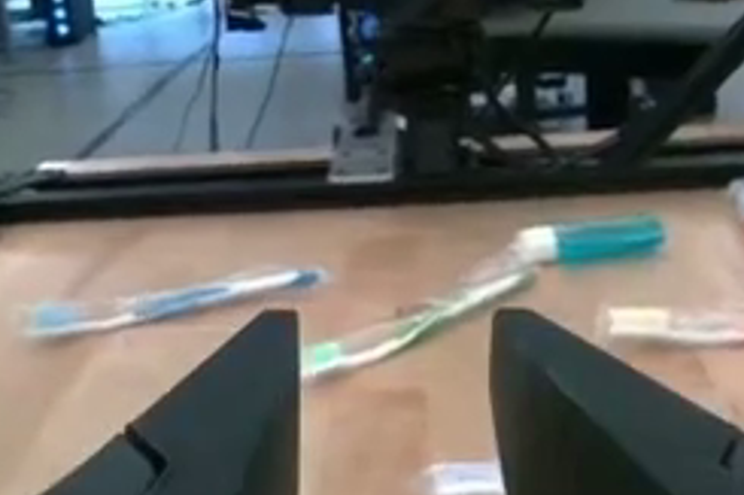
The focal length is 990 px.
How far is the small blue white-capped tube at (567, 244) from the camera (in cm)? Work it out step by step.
True size: about 9.5 cm
Edges: (514, 250), (662, 236)
Size in pixels = sqrt((662 - 514)^2 + (250 - 236)^2) = 149 px
Depth = focal length * true size / size in pixels = 990 * 9.5 / 149 = 63.1 cm
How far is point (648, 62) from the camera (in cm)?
104.1
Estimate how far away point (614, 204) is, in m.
0.719
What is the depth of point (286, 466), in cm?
8.9
